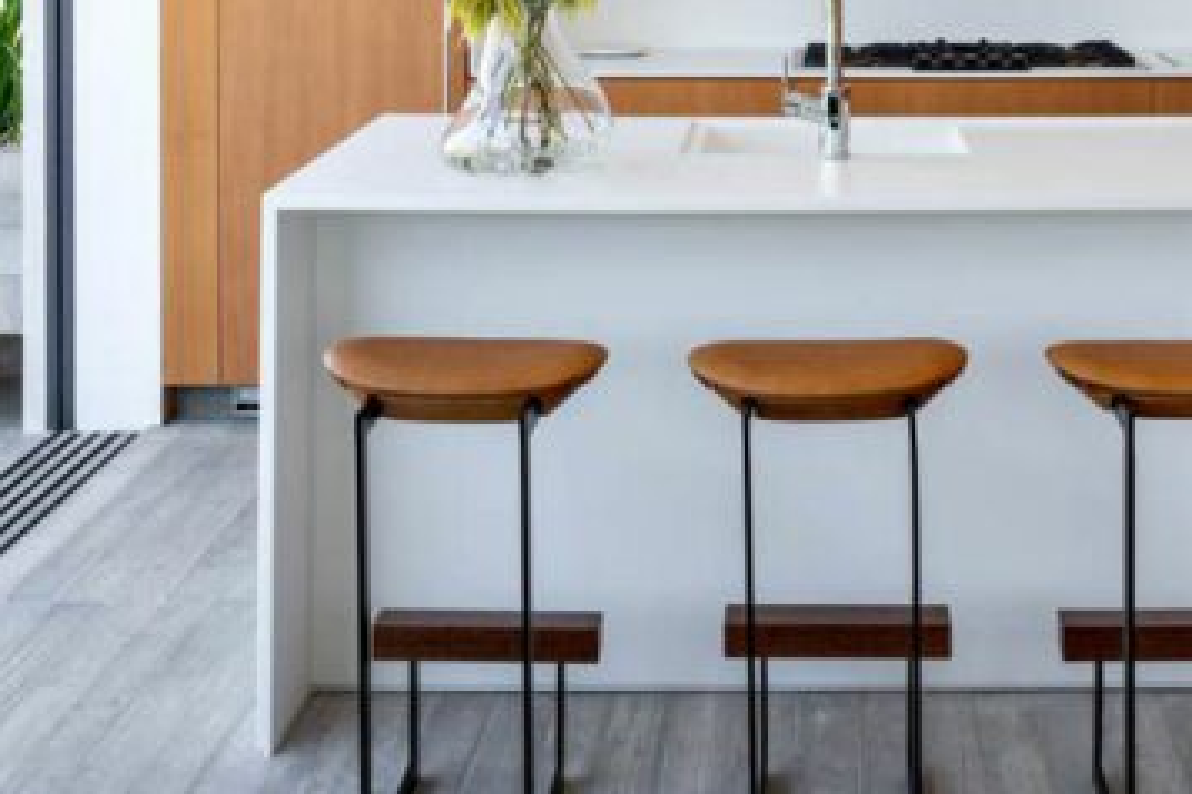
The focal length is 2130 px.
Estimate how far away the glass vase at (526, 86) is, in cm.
326.6
